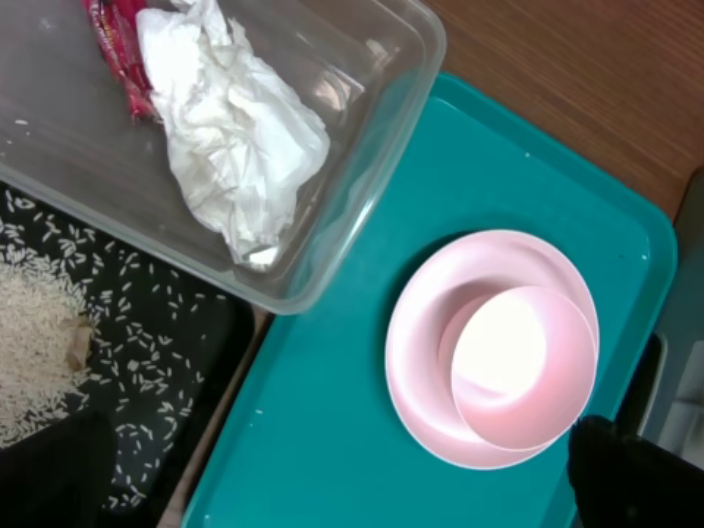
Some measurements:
lens-to-point (264, 116) distance ... 30.2 centimetres.
viewer distance to the red wrapper near (115, 43) ... 27.2 centimetres.
distance from the red wrapper near (115, 43) to point (629, 228) ... 42.4 centimetres.
nearer of point (629, 228) and the black tray near (167, 365) ... The black tray near (167, 365).
point (178, 343) camera range ... 32.9 centimetres.
